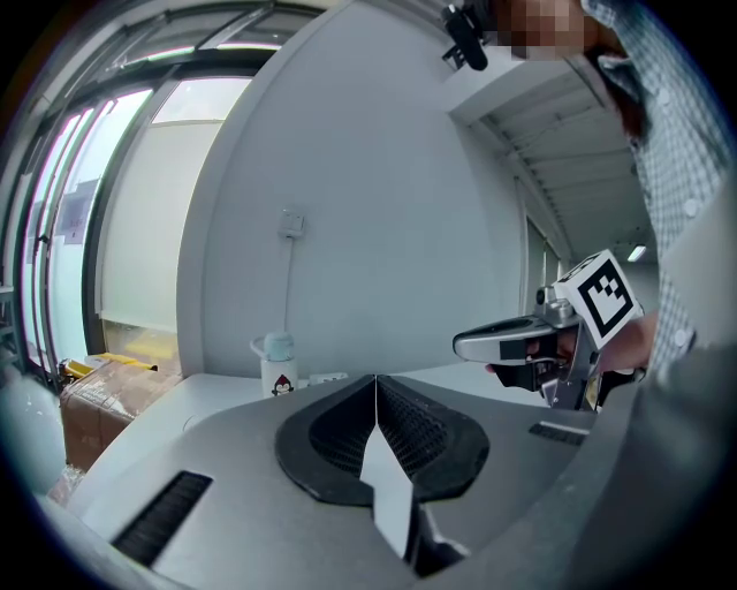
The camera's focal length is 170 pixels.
Distance between the spot at pixel (293, 358) and the spot at pixel (390, 171) please
(a) 212 millimeters
(b) 1594 millimeters
(c) 813 millimeters
(d) 415 millimeters
c
the depth at the spot at pixel (285, 292)?
(a) 2231 millimeters
(b) 1395 millimeters
(c) 872 millimeters
(d) 545 millimeters
d
From this vantage point, how far off is the spot at pixel (378, 240)?
(a) 676 millimeters
(b) 1167 millimeters
a
